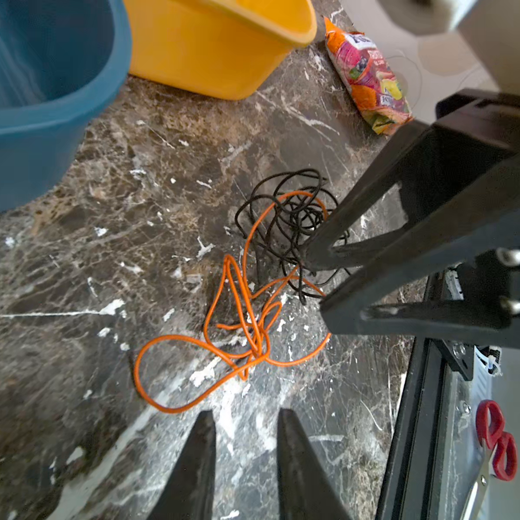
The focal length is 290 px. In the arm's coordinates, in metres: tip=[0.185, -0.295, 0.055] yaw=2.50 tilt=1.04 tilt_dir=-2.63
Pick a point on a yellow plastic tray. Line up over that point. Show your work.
Yellow plastic tray: at (211, 47)
Where the gripper would land: (181, 423)
Gap right in the picture ≈ -0.019 m, ignoring height (the point only appears right of the landing spot because of the viewpoint)
Gap up in the picture ≈ 0.172 m
Picture right, in the arm's axes = (cos(yaw), sin(yaw)) = (cos(2.50), sin(2.50)) = (-0.801, 0.598)
Picture up, in the arm's axes = (-sin(yaw), cos(yaw)) = (-0.598, -0.801)
Move = gap right * picture right + gap up * picture up = -0.019 * (-0.801, 0.598) + 0.172 * (-0.598, -0.801) = (-0.088, -0.149) m
New position = tip + move = (0.185, -0.295) + (-0.088, -0.149) = (0.097, -0.444) m
Length of the move = sqrt((-0.088)^2 + (-0.149)^2) = 0.173 m
Already lined up (within 0.02 m)? 0.173 >= 0.02, so no
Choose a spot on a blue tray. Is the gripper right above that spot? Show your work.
Blue tray: at (3, 131)
Where the gripper would land: (181, 423)
Gap right in the picture ≈ -0.077 m
Gap up in the picture ≈ 0.058 m
Picture right, in the arm's axes = (cos(yaw), sin(yaw)) = (cos(2.50), sin(2.50)) = (-0.801, 0.598)
Picture up, in the arm's axes = (-sin(yaw), cos(yaw)) = (-0.598, -0.801)
Move = gap right * picture right + gap up * picture up = -0.077 * (-0.801, 0.598) + 0.058 * (-0.598, -0.801) = (0.027, -0.093) m
New position = tip + move = (0.185, -0.295) + (0.027, -0.093) = (0.212, -0.388) m
Length of the move = sqrt(0.027^2 + (-0.093)^2) = 0.097 m
Lined up (within 0.02 m)? 0.097 >= 0.02, so no
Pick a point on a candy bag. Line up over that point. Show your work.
Candy bag: at (364, 71)
Where the gripper would land: (181, 423)
Gap right in the picture ≈ 0.185 m
Gap up in the picture ≈ 0.340 m
Picture right, in the arm's axes = (cos(yaw), sin(yaw)) = (cos(2.50), sin(2.50)) = (-0.801, 0.598)
Picture up, in the arm's axes = (-sin(yaw), cos(yaw)) = (-0.598, -0.801)
Move = gap right * picture right + gap up * picture up = 0.185 * (-0.801, 0.598) + 0.340 * (-0.598, -0.801) = (-0.352, -0.162) m
New position = tip + move = (0.185, -0.295) + (-0.352, -0.162) = (-0.167, -0.457) m
Length of the move = sqrt((-0.352)^2 + (-0.162)^2) = 0.387 m
Already lined up (within 0.02 m)? 0.387 >= 0.02, so no
